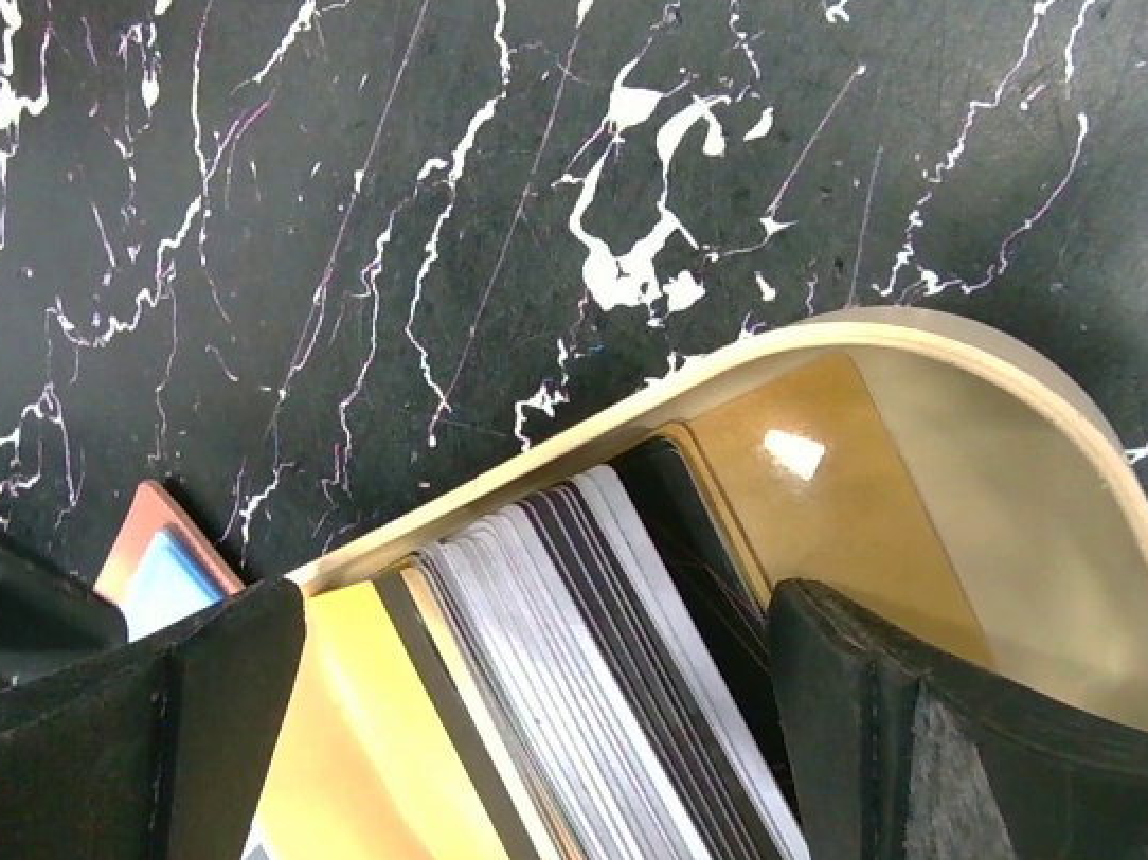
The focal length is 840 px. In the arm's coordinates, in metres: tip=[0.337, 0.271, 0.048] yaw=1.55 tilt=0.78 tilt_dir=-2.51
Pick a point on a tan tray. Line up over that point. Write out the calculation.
Tan tray: at (1047, 526)
Spot straight below the gripper: (542, 586)
Offset right in the image ≈ 0.079 m
Offset up in the image ≈ 0.020 m
Image right, in the arm's axes = (cos(yaw), sin(yaw)) = (cos(1.55), sin(1.55)) = (0.021, 1.000)
Image up, in the arm's axes = (-sin(yaw), cos(yaw)) = (-1.000, 0.021)
Move = offset right × image right + offset up × image up = 0.079 × (0.021, 1.000) + 0.020 × (-1.000, 0.021) = (-0.018, 0.079) m
New position = tip + move = (0.337, 0.271) + (-0.018, 0.079) = (0.319, 0.350) m
Length of the move = √((-0.018)² + 0.079²) = 0.081 m
Lined up already (within 0.02 m)? 0.081 ≥ 0.02, so no
